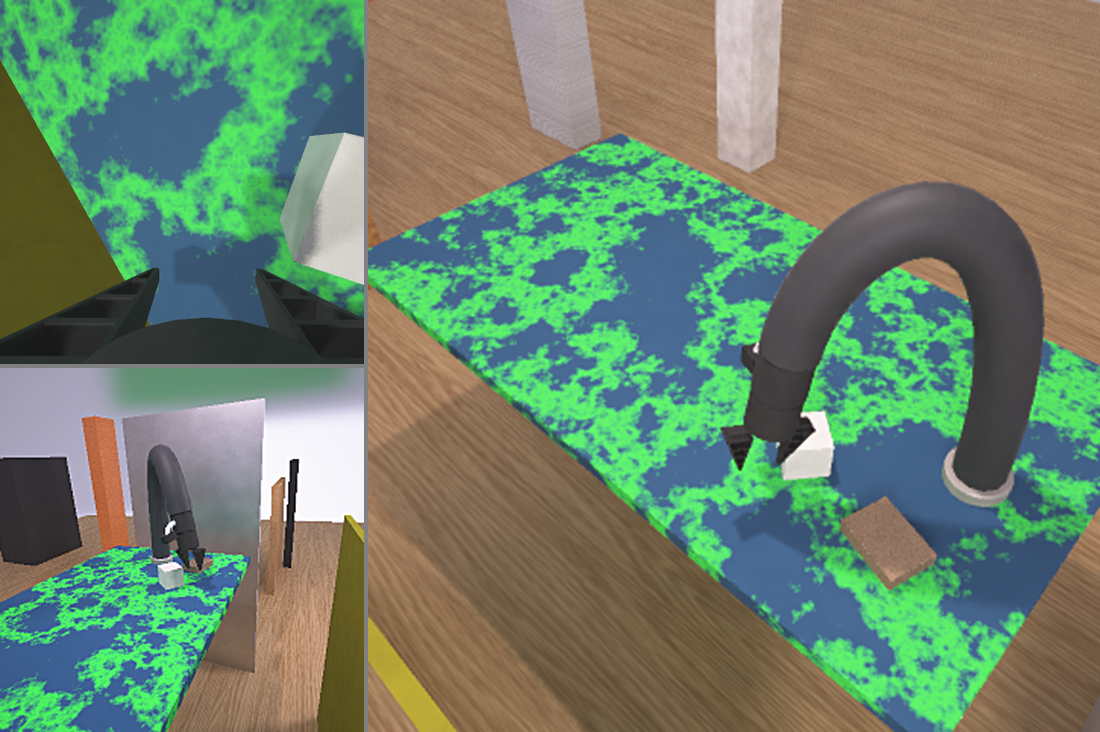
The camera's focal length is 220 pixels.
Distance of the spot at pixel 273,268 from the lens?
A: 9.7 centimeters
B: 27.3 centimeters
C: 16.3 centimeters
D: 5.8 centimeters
C
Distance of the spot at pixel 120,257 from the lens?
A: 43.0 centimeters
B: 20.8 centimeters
B
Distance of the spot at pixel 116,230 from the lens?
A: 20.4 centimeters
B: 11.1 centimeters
A
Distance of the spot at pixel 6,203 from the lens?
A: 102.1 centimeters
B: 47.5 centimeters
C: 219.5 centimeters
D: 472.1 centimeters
B
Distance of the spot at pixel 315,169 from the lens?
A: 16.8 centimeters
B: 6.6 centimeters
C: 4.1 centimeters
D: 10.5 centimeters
D
